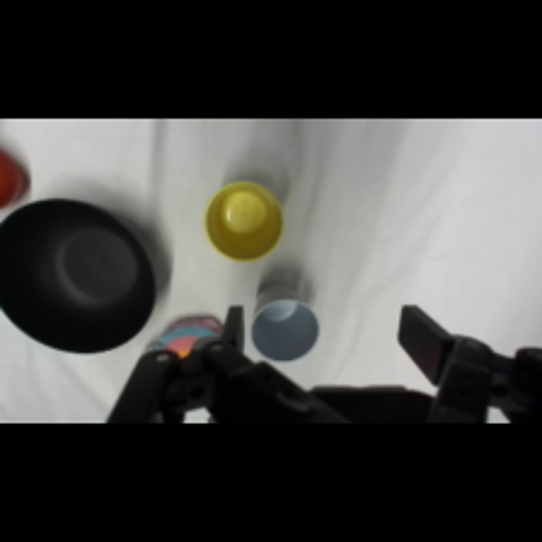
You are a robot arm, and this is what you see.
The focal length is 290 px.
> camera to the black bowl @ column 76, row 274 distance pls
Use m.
around 0.367 metres
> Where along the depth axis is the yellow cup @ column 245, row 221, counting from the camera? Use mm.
around 363 millimetres
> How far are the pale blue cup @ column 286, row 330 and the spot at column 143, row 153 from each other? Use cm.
around 27.2 centimetres
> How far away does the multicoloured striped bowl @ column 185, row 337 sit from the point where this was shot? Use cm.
around 36.7 centimetres
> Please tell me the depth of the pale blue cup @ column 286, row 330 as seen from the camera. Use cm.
around 37.7 centimetres
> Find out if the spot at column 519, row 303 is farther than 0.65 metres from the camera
nope
